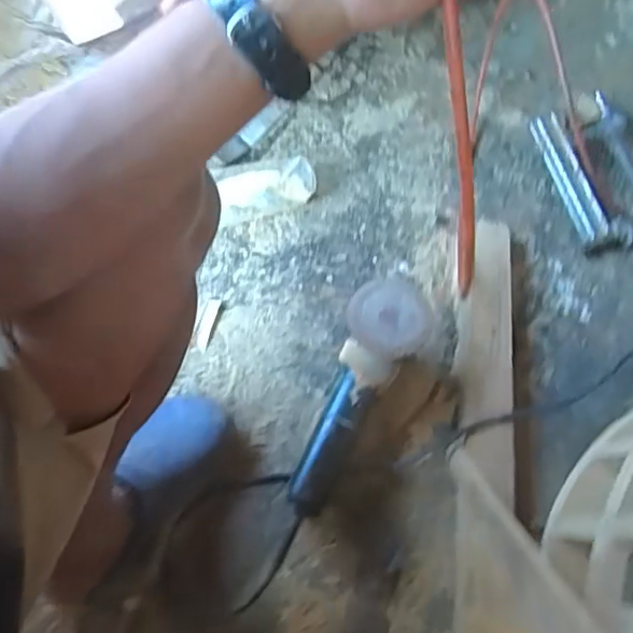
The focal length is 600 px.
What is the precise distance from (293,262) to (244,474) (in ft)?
0.941

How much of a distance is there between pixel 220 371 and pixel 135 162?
0.473m

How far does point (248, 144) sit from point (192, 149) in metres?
0.582

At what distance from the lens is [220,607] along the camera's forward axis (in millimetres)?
658

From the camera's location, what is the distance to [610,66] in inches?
36.89

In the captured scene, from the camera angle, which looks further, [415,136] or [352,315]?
[415,136]

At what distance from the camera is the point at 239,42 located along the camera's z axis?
28.7 centimetres

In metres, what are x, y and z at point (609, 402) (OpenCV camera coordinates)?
(0.382, 0.112, 0.767)

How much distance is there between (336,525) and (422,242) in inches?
15.52

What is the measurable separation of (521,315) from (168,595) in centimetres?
55.8

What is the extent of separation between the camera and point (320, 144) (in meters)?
0.885

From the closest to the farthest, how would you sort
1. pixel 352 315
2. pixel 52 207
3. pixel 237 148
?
pixel 52 207
pixel 352 315
pixel 237 148

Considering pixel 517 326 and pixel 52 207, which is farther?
pixel 517 326

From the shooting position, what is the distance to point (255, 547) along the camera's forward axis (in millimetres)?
683

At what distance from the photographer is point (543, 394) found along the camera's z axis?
0.753 m

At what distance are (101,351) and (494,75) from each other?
0.800 metres

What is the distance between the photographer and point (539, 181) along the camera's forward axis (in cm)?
88.1

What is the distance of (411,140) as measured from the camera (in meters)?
0.889

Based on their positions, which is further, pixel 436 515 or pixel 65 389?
pixel 436 515

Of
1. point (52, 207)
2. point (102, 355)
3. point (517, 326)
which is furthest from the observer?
point (517, 326)

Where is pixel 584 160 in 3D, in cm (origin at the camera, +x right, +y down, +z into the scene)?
(36.8, -21.3, 81.8)

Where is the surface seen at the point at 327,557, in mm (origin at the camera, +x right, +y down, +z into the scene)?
(13, 279, 685)

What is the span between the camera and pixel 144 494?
65.4 cm
